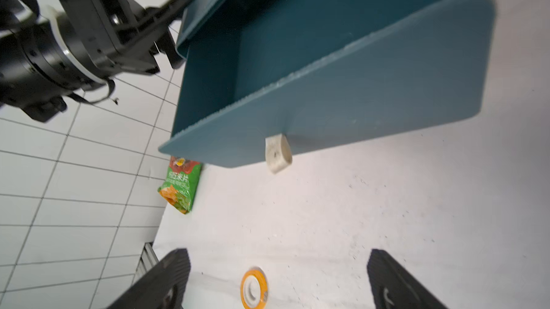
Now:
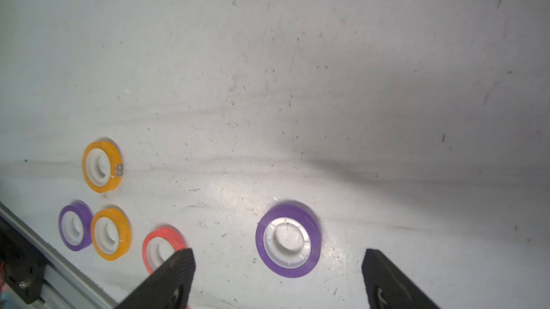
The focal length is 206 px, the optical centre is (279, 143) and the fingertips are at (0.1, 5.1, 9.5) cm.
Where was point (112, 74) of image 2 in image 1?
[266, 222]
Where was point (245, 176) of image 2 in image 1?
out of view
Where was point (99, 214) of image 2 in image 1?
out of view
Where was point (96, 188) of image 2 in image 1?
out of view
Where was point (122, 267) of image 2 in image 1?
out of view
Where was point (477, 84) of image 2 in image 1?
out of view
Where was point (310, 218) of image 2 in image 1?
out of view
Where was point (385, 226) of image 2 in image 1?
out of view
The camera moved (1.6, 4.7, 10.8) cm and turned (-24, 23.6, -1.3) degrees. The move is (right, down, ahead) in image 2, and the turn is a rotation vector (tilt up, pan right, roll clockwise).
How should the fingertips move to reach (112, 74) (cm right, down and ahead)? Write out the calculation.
Match in image 1: (266, 222)
Lens distortion: small
Corrected for the turn = (266, 222) rotated by (24, -23.6, 1.3) degrees = (175, 133)
Parallax in x = 175 − 112 = 63 px
Pixels from centre = 175 − 279 = -104 px
Depth = (focal length × move right − pixels from centre × move ahead) ÷ parallax = (206 × 1.6 − (-104) × 10.8) ÷ 63 = (329.6 − (-1123.2)) ÷ 63 = 1452.8 ÷ 63 = 23.1 cm
Right of the camera ≈ -18.7 cm
Down from the camera ≈ -7.2 cm
Offset = (right, down, depth) − fingertips = (-18.7, -7.2, 23.1) − (0.1, 5.1, 9.5) = (-18.8, -12.3, 13.6) cm
Between the fingers? no
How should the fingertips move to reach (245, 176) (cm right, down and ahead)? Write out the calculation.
Match in image 1: out of view, so can't triangulate
Depth ≈ 18.5 cm
Right of the camera ≈ -3.0 cm
Down from the camera ≈ 2.7 cm
Offset = (right, down, depth) − fingertips = (-3.0, 2.7, 18.5) − (0.1, 5.1, 9.5) = (-3.1, -2.4, 9.0) cm
Between the fingers? no
